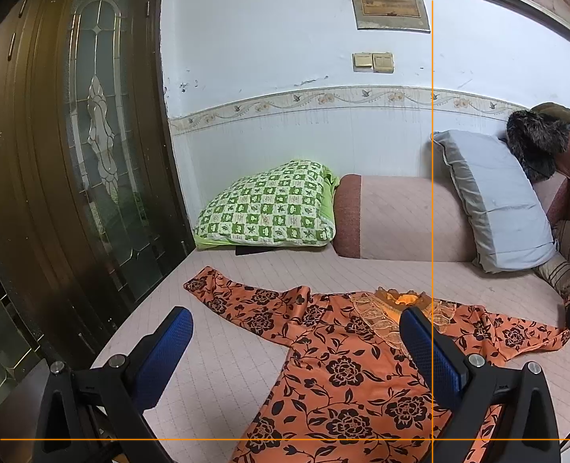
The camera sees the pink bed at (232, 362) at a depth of 0.457 m.
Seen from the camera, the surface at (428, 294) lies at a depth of 0.564 m.
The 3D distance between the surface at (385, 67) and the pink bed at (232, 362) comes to 1.136 m.
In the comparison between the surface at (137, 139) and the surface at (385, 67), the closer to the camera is the surface at (385, 67).
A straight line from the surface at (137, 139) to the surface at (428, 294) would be 1.301 m long.
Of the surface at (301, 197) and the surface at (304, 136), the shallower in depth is the surface at (301, 197).
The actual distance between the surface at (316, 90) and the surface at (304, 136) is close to 0.215 m.
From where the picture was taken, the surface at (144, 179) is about 1.013 m away.
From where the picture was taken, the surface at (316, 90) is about 0.907 m away.
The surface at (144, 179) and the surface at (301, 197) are 0.775 m apart.
